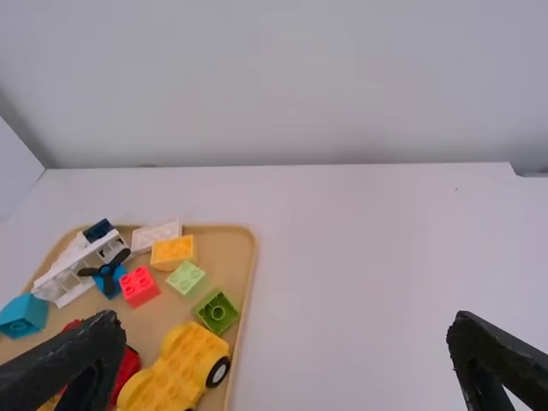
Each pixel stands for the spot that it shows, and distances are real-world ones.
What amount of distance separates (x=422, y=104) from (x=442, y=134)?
5.6 centimetres

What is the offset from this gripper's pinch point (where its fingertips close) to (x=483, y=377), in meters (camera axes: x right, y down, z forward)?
(0.049, 0.007, -0.013)

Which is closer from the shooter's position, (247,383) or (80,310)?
(247,383)

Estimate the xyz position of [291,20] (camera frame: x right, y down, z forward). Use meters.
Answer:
(0.012, -0.214, 0.379)

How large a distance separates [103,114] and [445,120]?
0.497m

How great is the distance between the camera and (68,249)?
42.6 centimetres

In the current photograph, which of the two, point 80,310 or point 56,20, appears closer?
point 80,310

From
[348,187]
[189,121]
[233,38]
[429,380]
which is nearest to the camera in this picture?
[429,380]

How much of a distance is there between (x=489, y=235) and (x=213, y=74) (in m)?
0.388

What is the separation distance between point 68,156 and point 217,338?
47.1cm

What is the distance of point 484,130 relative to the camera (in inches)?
17.49

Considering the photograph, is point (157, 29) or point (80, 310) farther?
point (157, 29)

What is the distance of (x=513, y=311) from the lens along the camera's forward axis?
12.20 inches

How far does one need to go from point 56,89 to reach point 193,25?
0.245 metres

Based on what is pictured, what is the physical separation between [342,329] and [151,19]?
0.412 metres

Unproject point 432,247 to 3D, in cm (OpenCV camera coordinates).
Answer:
(16.8, 4.3, 36.9)

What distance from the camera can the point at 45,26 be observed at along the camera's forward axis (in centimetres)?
42.0

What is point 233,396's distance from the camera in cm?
29.1

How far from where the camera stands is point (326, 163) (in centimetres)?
51.9

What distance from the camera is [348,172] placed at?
47.2 centimetres

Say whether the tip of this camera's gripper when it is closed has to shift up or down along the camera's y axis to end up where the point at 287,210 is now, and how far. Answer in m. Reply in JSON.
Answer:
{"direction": "up", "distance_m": 0.033}

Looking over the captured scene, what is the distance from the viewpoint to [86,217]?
477 mm

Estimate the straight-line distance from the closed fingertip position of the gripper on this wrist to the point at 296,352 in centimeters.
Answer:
23.7

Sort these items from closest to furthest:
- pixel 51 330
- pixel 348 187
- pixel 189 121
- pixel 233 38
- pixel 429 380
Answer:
1. pixel 429 380
2. pixel 51 330
3. pixel 233 38
4. pixel 348 187
5. pixel 189 121

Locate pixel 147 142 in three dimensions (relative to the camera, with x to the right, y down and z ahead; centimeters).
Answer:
(-21.5, -10.7, 53.7)

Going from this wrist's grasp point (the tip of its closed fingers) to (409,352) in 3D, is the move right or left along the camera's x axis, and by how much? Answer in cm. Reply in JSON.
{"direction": "right", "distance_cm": 11.5}

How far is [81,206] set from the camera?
495 mm
